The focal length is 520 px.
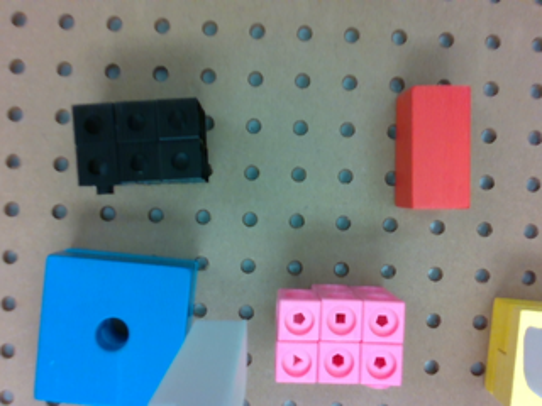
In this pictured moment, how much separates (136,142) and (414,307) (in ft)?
0.553

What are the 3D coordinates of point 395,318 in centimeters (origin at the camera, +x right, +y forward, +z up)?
(5.8, 24.4, -5.5)

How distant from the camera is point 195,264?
10.73 inches

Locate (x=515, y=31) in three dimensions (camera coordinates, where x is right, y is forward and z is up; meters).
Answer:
(0.131, 0.282, 0.092)

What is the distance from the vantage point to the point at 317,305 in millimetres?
241

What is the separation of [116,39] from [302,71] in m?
0.101

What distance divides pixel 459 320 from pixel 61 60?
255 mm

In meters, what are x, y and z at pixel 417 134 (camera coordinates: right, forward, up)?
(0.070, 0.253, 0.033)

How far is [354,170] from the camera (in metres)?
0.281

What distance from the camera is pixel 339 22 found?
0.920 feet

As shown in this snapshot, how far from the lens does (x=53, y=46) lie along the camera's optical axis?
278mm

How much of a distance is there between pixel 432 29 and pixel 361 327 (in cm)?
16.2

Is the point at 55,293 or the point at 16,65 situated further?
the point at 16,65

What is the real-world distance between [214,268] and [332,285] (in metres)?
0.065

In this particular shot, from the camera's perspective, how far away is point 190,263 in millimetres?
270

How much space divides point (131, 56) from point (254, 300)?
14.7 cm

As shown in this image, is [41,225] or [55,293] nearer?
[55,293]

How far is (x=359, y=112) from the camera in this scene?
0.922 ft

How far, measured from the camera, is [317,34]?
0.919 ft

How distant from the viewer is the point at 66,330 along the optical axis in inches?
9.84

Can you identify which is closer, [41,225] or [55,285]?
[55,285]
